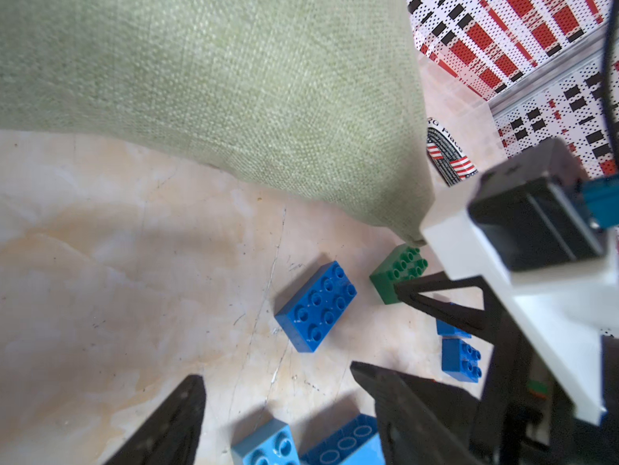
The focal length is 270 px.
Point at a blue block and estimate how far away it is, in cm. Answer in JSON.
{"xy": [307, 316], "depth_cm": 18.8}
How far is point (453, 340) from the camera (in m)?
0.283
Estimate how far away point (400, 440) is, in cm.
7.7
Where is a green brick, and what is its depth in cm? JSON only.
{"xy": [402, 267], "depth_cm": 26.2}
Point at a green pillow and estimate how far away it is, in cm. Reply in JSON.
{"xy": [275, 90], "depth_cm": 10.9}
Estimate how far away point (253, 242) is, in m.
0.207
